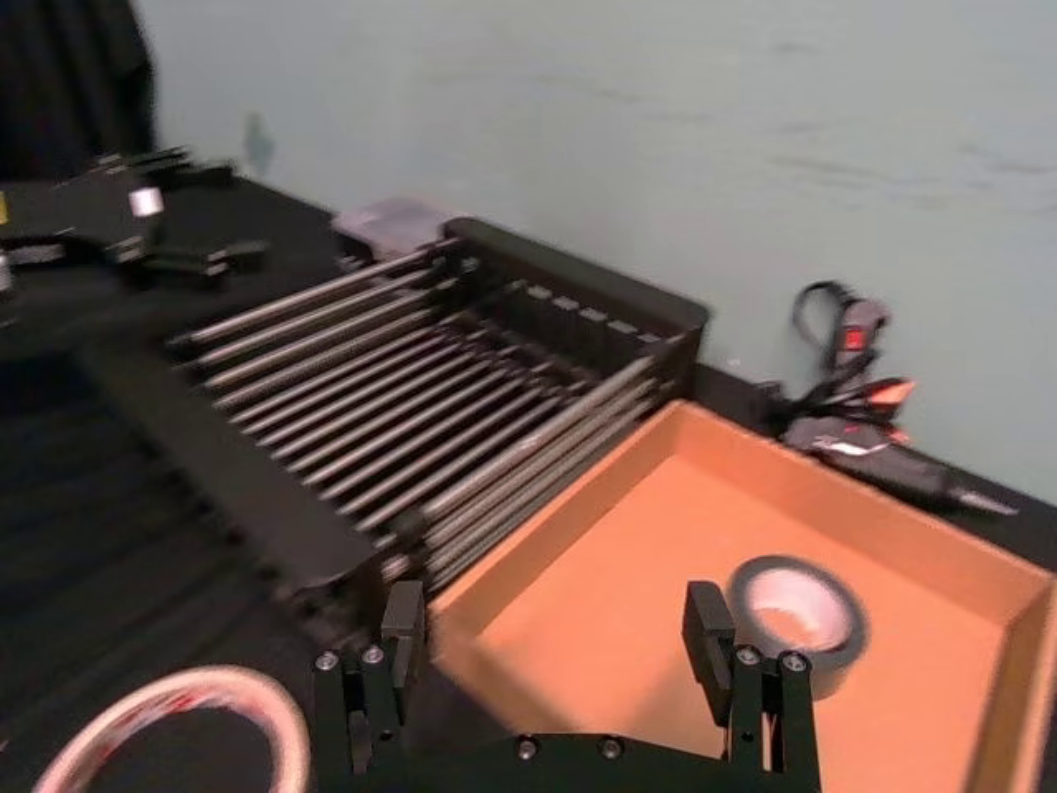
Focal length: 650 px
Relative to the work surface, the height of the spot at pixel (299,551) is 88 mm.
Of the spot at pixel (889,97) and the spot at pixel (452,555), the spot at pixel (889,97) is higher.
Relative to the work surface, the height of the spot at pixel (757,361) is 18 mm.
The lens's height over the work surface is 261 mm.
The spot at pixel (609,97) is 173 mm above the work surface.
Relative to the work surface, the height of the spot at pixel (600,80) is 183 mm.
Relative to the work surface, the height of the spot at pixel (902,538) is 22 mm.
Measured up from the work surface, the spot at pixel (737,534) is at 0 mm.
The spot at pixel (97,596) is 0 mm above the work surface.
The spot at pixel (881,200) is 148 mm above the work surface.
